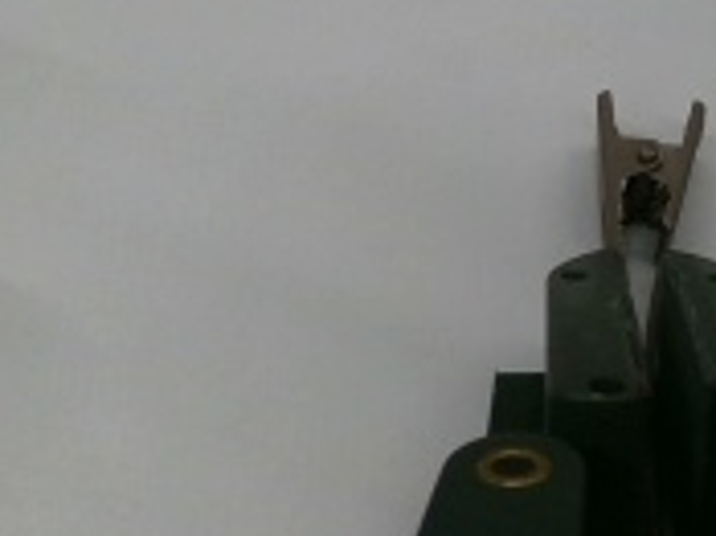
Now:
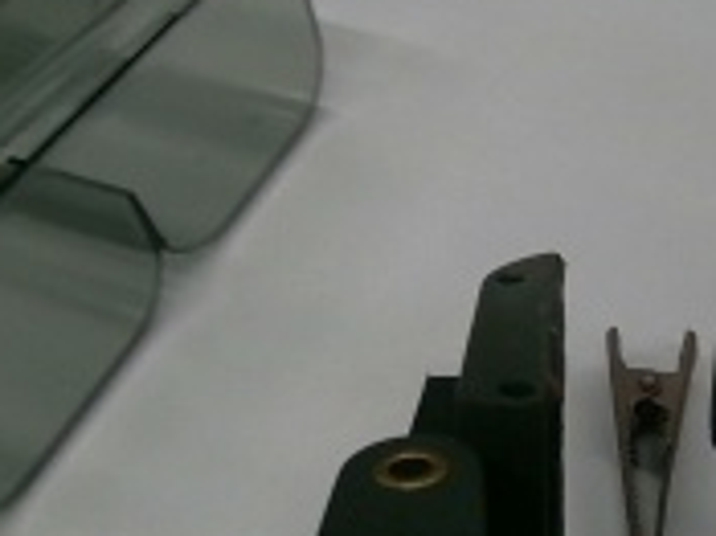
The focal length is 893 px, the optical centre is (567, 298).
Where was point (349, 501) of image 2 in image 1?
on the gripper
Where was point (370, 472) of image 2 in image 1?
on the gripper
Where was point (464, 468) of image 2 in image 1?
on the gripper
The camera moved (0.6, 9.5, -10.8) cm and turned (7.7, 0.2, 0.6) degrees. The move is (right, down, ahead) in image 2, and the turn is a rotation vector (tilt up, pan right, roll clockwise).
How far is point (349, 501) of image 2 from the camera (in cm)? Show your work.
Same point in image 1: it moves with the camera, so can't triangulate
Estimated depth ≈ 6.6 cm
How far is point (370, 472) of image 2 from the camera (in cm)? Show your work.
Same point in image 1: it moves with the camera, so can't triangulate
Estimated depth ≈ 7.0 cm
